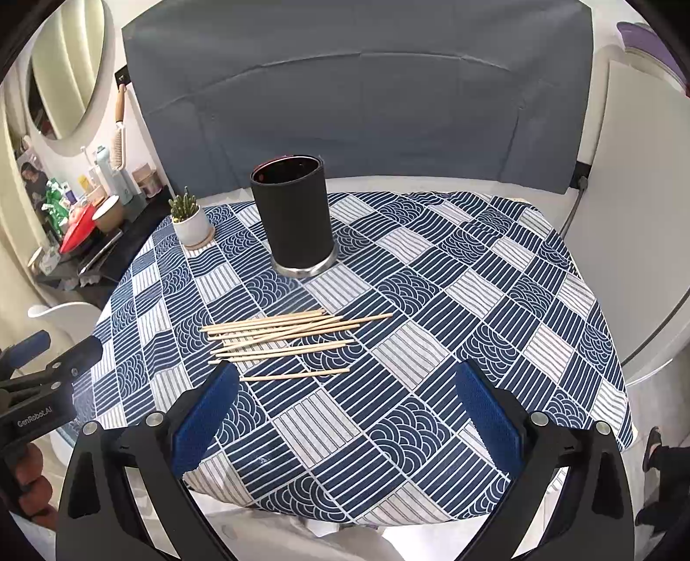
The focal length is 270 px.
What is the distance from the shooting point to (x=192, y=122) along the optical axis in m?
0.505

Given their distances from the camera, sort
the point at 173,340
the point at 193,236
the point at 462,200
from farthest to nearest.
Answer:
the point at 462,200 > the point at 193,236 > the point at 173,340

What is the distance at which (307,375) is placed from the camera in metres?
0.308

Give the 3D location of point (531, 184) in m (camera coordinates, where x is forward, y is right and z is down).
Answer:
(0.572, 0.513, -0.270)

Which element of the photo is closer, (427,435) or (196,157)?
(427,435)

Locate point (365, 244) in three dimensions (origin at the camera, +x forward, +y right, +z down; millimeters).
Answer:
(465, 37, -63)

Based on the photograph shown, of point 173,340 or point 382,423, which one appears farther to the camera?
point 173,340

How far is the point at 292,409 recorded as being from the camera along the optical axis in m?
0.281

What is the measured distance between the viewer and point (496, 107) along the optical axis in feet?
1.465

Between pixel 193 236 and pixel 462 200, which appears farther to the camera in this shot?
pixel 462 200

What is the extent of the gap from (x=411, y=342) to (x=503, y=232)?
1.065 feet

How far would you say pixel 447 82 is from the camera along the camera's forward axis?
42.7 centimetres

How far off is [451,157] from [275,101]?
0.430m

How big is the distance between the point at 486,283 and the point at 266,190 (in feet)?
1.155

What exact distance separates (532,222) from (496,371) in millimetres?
365

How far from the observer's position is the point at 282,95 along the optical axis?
47.4cm

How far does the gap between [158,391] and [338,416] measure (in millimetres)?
260

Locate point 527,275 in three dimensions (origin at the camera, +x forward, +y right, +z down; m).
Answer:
(0.384, 0.315, -0.010)

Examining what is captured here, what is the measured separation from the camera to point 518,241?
44.4cm

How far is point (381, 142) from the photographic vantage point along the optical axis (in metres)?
0.556

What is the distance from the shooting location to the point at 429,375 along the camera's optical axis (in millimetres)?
295

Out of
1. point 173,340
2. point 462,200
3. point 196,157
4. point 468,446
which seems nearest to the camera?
point 468,446

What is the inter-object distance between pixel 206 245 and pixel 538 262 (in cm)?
66.3
